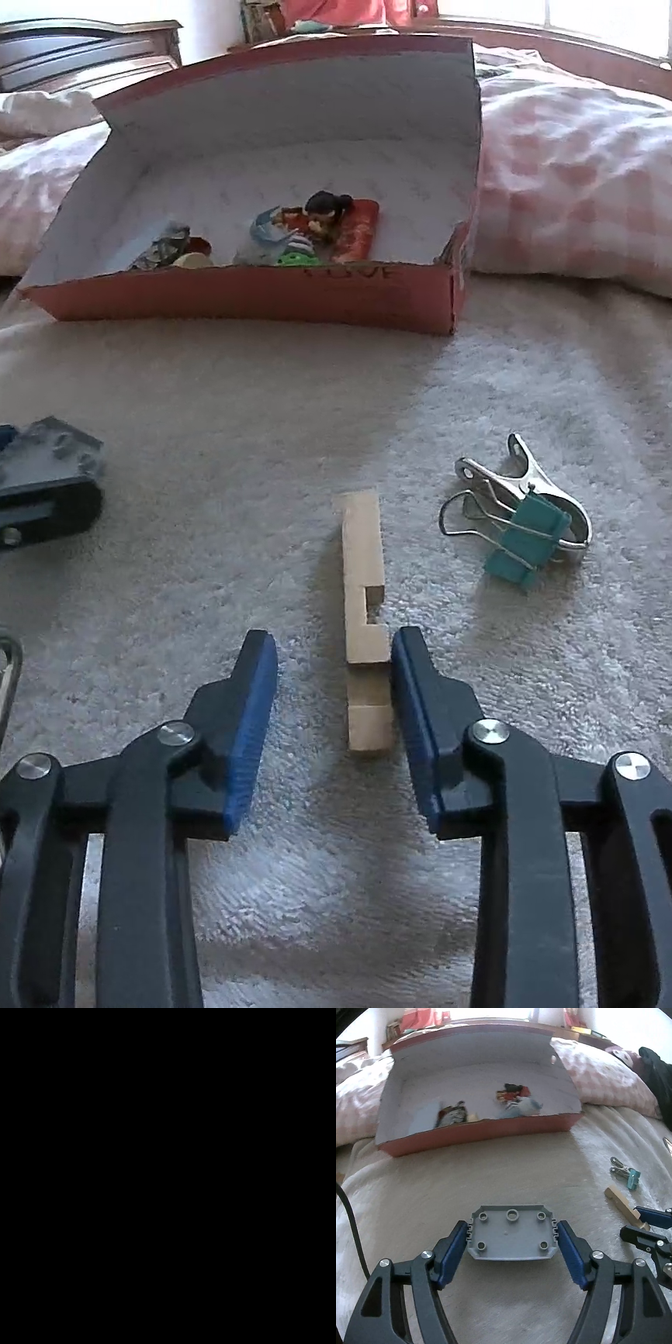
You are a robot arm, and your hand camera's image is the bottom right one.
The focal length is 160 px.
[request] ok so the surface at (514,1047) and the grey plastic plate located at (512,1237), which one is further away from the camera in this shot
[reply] the surface at (514,1047)
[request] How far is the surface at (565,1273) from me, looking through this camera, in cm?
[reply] 10.6 cm
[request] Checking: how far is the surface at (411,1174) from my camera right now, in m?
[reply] 0.170 m
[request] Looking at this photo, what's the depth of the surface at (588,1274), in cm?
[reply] 5.9 cm
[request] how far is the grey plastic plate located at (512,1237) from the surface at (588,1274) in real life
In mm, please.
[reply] 63 mm
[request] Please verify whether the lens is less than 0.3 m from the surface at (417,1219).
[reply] yes
